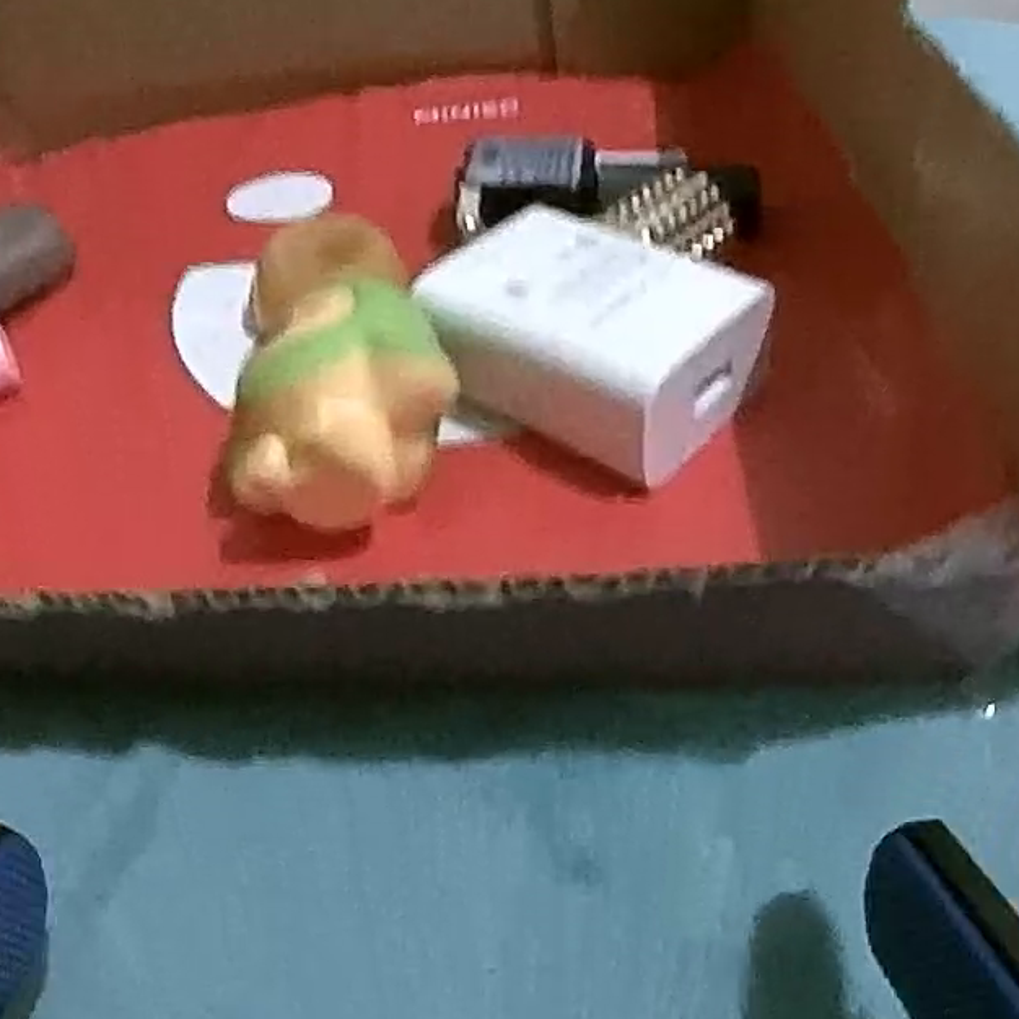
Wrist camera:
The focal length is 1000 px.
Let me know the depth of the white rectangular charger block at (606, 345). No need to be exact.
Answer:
Roughly 0.17 m.
